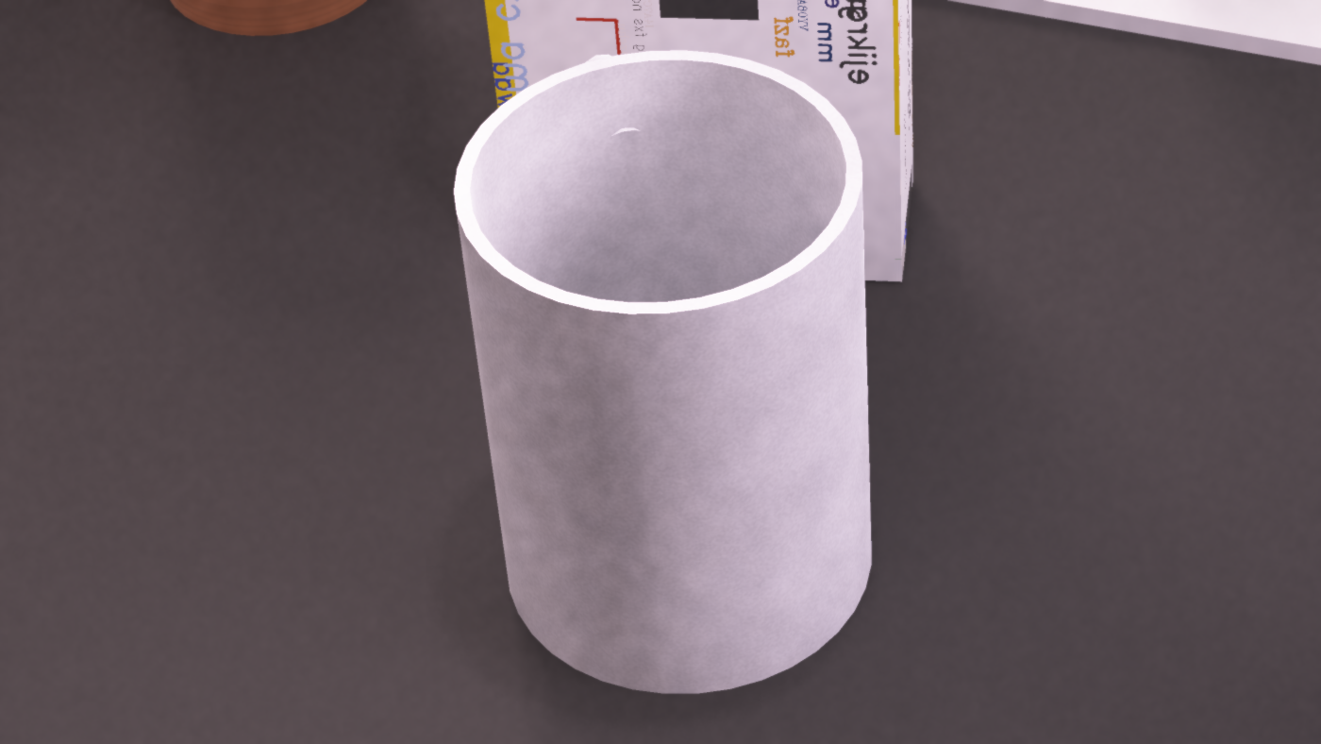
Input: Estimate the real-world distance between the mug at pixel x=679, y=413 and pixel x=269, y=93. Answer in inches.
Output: Around 9.7 inches.
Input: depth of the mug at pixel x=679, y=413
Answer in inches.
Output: About 23.3 inches.
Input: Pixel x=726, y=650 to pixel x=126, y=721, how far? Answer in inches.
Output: Somewhere around 4.9 inches.
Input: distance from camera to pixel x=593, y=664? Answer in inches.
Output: Around 25.5 inches.
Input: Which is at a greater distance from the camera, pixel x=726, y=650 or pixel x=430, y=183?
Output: I think pixel x=430, y=183.
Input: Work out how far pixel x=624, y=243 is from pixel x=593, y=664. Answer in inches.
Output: About 3.5 inches apart.
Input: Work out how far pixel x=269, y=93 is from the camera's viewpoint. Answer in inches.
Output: Approximately 31.5 inches.
